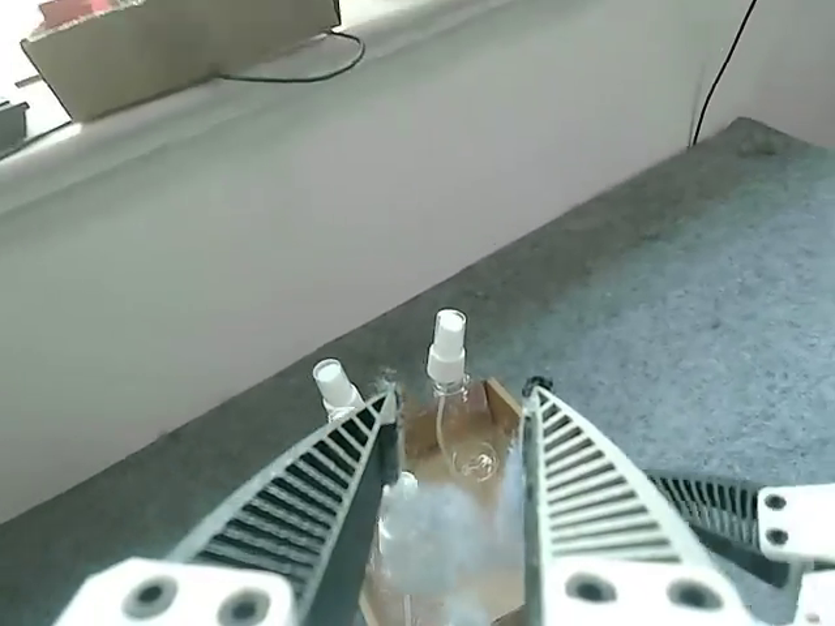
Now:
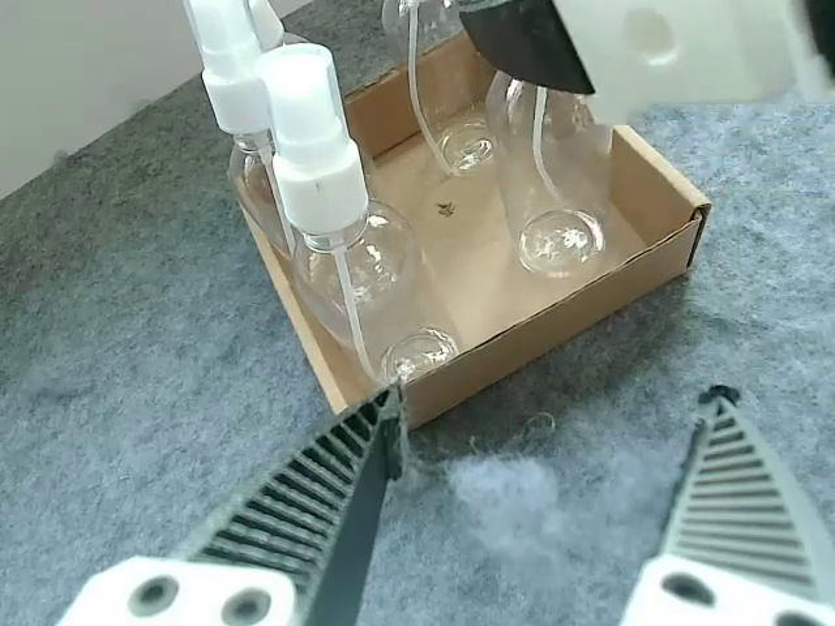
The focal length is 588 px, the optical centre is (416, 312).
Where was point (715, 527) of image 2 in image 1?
on the gripper
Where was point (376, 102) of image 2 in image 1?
[411, 426]
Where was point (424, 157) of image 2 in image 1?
[441, 462]
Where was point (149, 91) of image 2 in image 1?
[237, 389]
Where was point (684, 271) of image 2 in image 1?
hidden
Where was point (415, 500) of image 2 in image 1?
out of view
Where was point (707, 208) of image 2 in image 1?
hidden
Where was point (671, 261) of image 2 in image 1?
hidden
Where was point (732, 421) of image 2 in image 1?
on the gripper
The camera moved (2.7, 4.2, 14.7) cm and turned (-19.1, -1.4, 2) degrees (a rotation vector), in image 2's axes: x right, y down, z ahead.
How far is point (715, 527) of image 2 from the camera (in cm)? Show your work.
Match in image 1: it moves with the camera, so can't triangulate
Depth ~ 8.1 cm
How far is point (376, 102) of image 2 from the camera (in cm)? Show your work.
Match in image 1: (411, 426)
Lens distortion: small
Corrected for the turn = (411, 426) rotated by (19.1, 1.4, -2) degrees = (426, 228)
Parallax in y = 228 - 102 = 126 px
Pixels from centre = 228 - 312 = -84 px
Depth = (focal length * move down - pixels from centre * move ahead) / parallax = (588 * 4.2 - (-84) * 14.7) / 126 = (2469.6 - (-1234.8)) / 126 = 3704.4 / 126 = 29.4 cm
